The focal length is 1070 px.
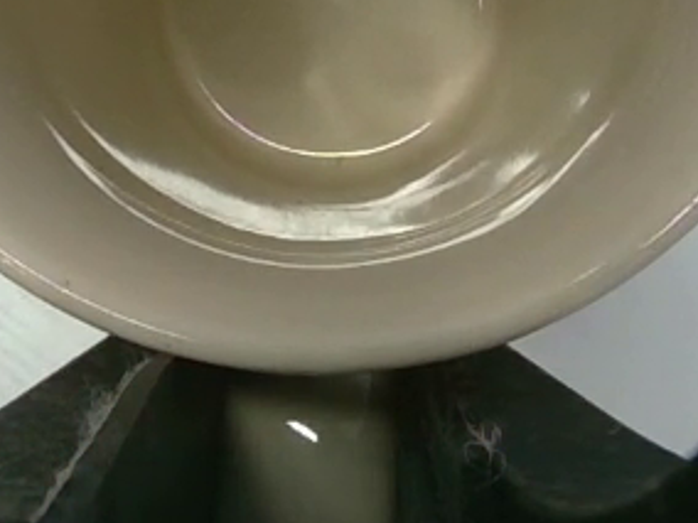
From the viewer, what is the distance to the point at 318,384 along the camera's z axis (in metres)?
0.109

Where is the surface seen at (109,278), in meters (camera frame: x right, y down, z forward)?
(-0.020, 0.001, 0.088)

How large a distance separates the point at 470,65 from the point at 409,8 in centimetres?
1.3

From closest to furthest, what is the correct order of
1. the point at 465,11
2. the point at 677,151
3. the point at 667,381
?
the point at 677,151, the point at 465,11, the point at 667,381

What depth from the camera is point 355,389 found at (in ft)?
0.361

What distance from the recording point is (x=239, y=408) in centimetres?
11.1

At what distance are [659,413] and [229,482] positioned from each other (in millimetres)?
190

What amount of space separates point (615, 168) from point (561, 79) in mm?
39

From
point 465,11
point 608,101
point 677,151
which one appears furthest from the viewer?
point 465,11

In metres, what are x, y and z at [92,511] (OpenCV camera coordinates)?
(-0.015, 0.015, 0.065)

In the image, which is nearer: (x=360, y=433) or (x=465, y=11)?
(x=360, y=433)

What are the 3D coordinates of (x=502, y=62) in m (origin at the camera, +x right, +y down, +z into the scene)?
(0.023, -0.030, 0.157)

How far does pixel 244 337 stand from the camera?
86 millimetres

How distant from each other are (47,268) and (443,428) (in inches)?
1.35

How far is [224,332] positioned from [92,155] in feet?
0.153

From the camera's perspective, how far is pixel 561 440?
8.4cm

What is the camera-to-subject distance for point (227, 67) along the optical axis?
16.5 centimetres

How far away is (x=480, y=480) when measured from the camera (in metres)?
0.075

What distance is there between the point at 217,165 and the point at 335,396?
2.22 inches

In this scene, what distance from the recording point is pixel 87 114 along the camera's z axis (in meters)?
0.131

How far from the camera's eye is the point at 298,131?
0.541 ft

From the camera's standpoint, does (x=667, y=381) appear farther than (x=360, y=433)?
Yes
